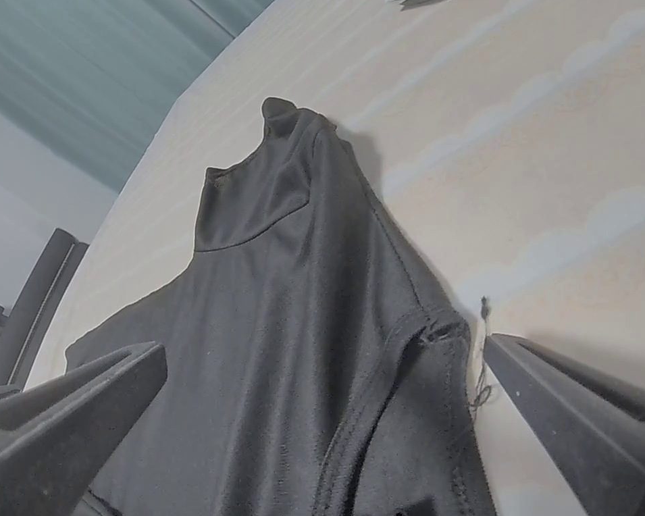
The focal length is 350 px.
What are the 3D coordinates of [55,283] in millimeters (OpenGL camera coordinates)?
(-1703, -245, -1954)

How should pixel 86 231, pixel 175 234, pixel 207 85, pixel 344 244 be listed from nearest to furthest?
pixel 344 244 → pixel 175 234 → pixel 207 85 → pixel 86 231

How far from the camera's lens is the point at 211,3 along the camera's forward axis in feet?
3.944

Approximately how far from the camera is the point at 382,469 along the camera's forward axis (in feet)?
0.400

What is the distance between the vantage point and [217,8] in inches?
48.07

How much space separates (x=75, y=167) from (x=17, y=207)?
522 millimetres

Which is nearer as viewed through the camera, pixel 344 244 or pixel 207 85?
pixel 344 244

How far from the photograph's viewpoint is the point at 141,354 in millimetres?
88

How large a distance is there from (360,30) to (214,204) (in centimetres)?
23.5

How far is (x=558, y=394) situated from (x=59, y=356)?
2.536 feet

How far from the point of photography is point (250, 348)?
198 mm

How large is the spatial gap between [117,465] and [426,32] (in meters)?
0.423

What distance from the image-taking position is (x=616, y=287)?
9.3 centimetres

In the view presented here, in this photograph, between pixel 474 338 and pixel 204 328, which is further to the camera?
pixel 204 328

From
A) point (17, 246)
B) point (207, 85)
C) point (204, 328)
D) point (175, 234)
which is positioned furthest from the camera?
point (17, 246)

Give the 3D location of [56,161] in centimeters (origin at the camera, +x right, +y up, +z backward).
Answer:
(-188.3, 58.6, -203.0)

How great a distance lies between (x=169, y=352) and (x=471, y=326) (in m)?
0.232

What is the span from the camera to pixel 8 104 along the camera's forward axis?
1.593 meters

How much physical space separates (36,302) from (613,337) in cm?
255.9

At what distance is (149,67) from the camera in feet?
4.851

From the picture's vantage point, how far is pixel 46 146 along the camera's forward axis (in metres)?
1.958

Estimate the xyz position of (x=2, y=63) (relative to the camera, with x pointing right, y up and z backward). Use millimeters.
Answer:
(-1868, 994, -1345)
